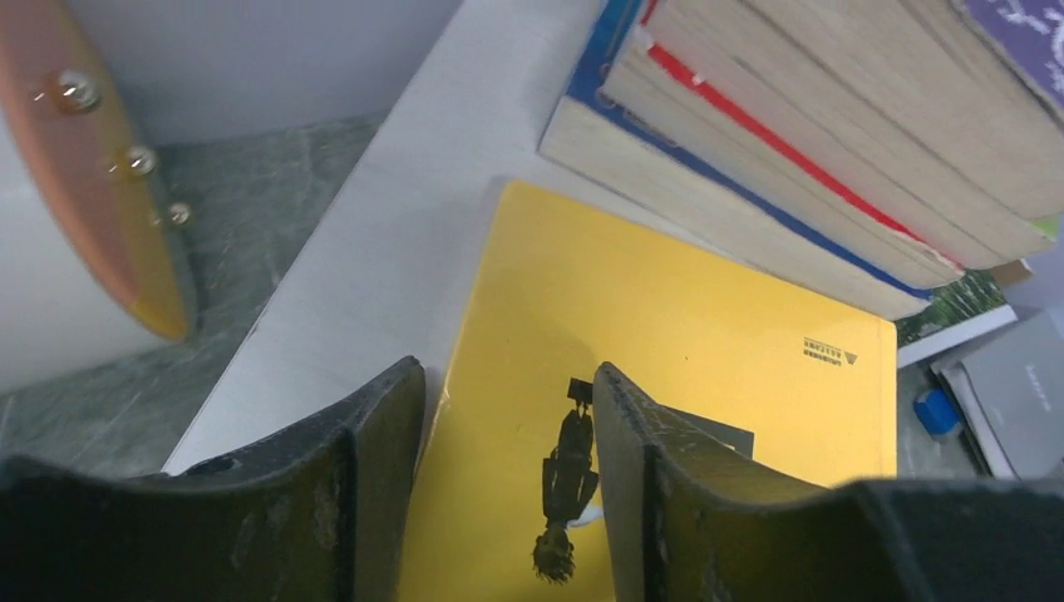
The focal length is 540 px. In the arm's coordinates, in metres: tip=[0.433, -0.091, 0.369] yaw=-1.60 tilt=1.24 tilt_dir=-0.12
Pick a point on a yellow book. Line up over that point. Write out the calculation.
Yellow book: pixel (748, 351)
Where the gripper would land: (507, 369)
Offset right in the image ≈ 0.078 m
Offset up in the image ≈ 0.011 m
Image right, in the arm's axes = (cos(yaw), sin(yaw)) = (cos(-1.60), sin(-1.60)) = (-0.029, -1.000)
Image up, in the arm's axes = (-sin(yaw), cos(yaw)) = (1.000, -0.029)
Move = offset right * image right + offset up * image up = 0.078 * (-0.029, -1.000) + 0.011 * (1.000, -0.029) = (0.009, -0.078) m
New position = tip + move = (0.433, -0.091) + (0.009, -0.078) = (0.442, -0.169) m
Length of the move = sqrt(0.009^2 + (-0.078)^2) = 0.079 m
Lined up already (within 0.02 m)? 0.079 >= 0.02, so no
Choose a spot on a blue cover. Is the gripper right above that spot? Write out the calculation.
Blue cover: pixel (611, 28)
Where the gripper would land: (507, 369)
Offset right in the image ≈ 0.025 m
Offset up in the image ≈ 0.107 m
Image right, in the arm's axes = (cos(yaw), sin(yaw)) = (cos(-1.60), sin(-1.60)) = (-0.029, -1.000)
Image up, in the arm's axes = (-sin(yaw), cos(yaw)) = (1.000, -0.029)
Move = offset right * image right + offset up * image up = 0.025 * (-0.029, -1.000) + 0.107 * (1.000, -0.029) = (0.106, -0.028) m
New position = tip + move = (0.433, -0.091) + (0.106, -0.028) = (0.539, -0.119) m
Length of the move = sqrt(0.106^2 + (-0.028)^2) = 0.110 m
Lined up (within 0.02 m)? 0.110 >= 0.02, so no
